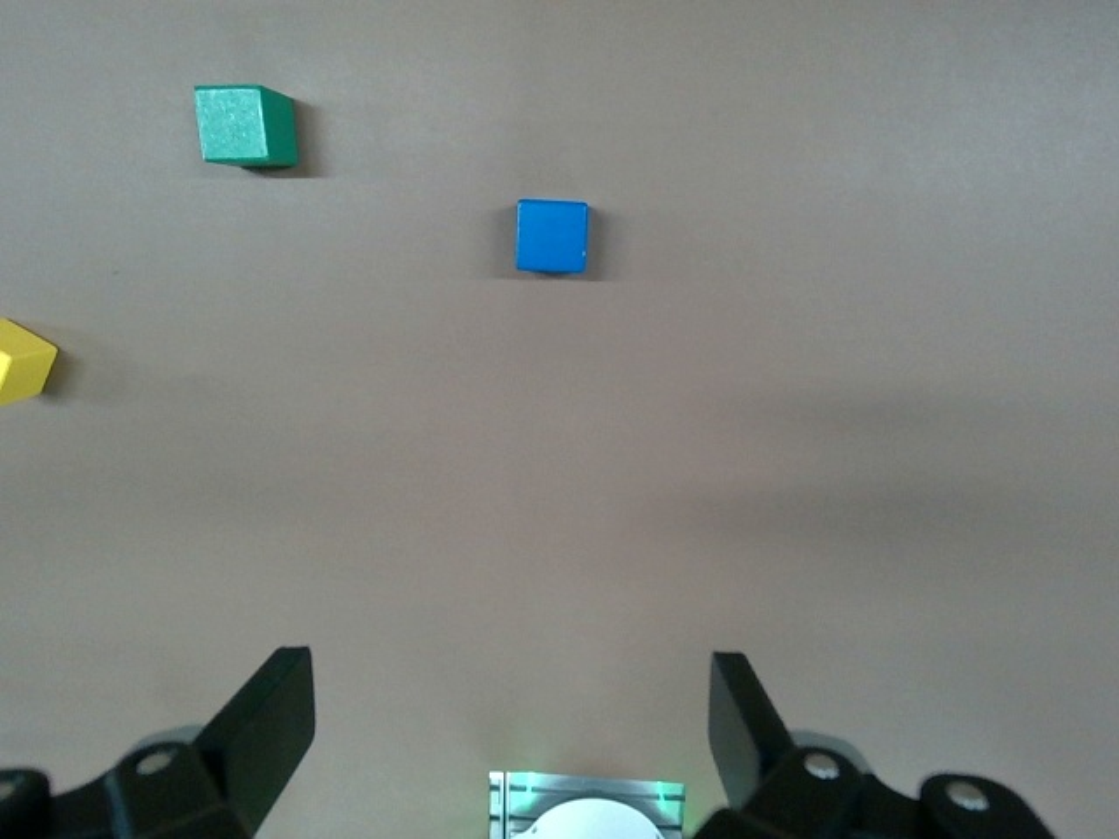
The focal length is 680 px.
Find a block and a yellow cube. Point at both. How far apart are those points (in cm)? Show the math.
Block: at (247, 121), depth ≈ 47.1 cm
Yellow cube: at (28, 357), depth ≈ 53.3 cm
Difference across the image ≈ 25.9 cm
Depth difference = 53.3 − 47.1 = 6.2 cm
Straight-line distance = √(difference across the image² + depth difference²) = √(25.9² + 6.2²) = 26.6 cm
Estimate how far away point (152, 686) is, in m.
0.658
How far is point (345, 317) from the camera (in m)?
0.550
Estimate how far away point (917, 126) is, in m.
0.495
